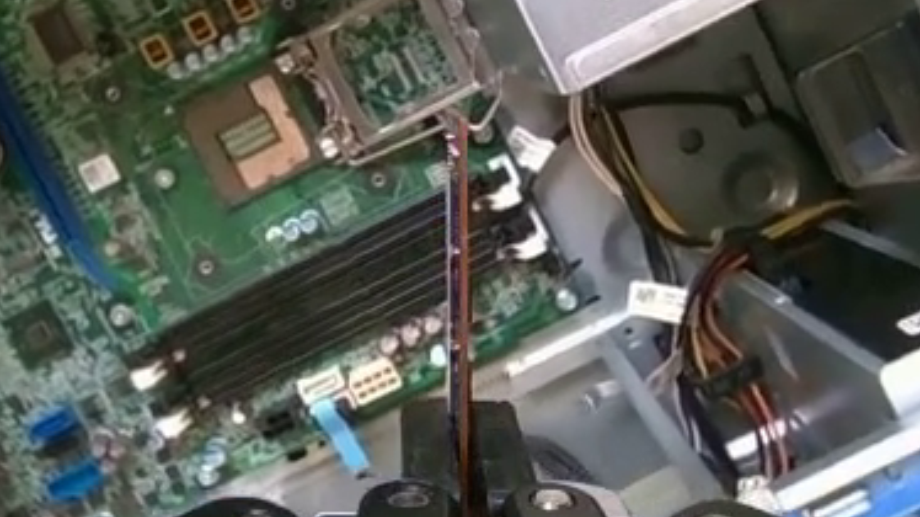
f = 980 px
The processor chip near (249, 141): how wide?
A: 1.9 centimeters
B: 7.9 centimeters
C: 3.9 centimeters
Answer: C
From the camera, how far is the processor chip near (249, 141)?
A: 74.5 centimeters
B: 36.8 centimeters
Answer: B
